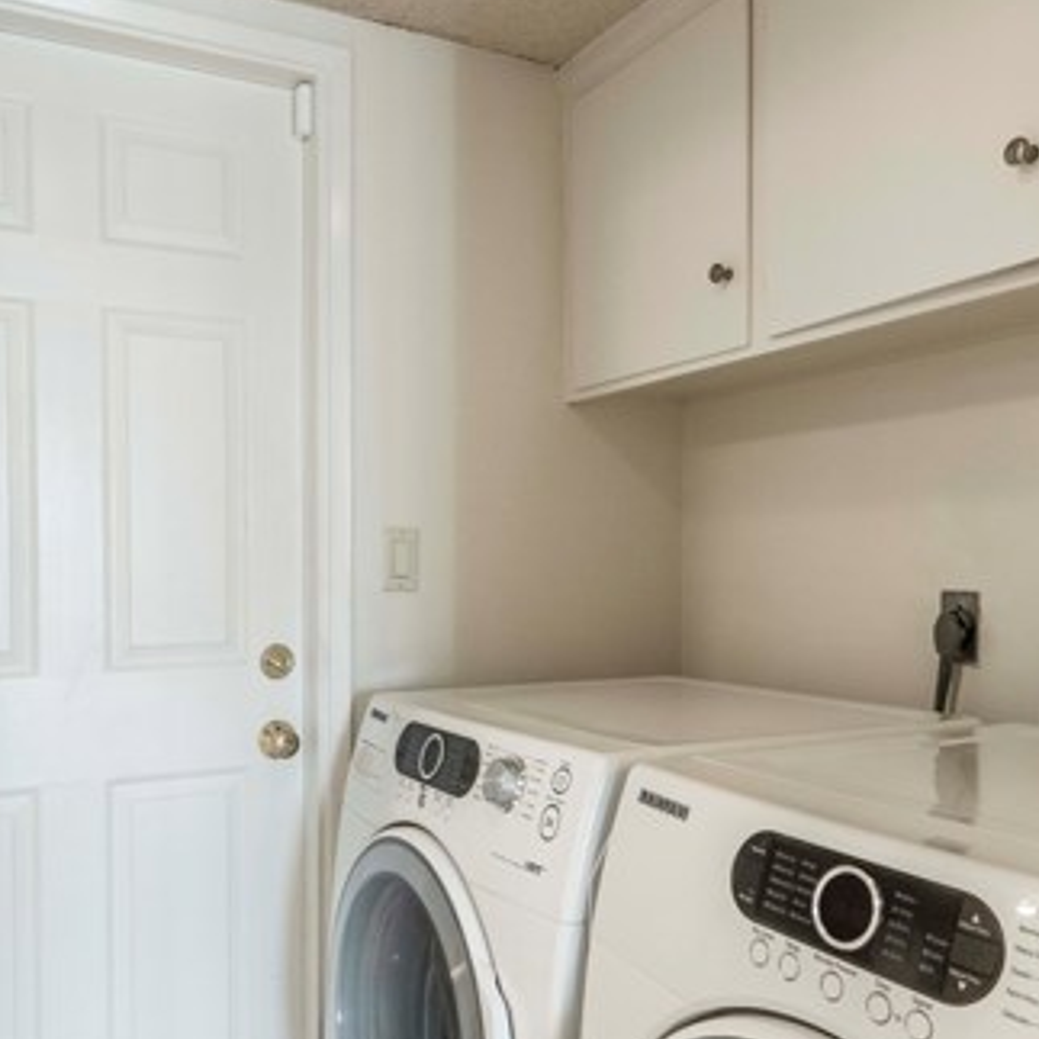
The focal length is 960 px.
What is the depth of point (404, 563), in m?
1.831
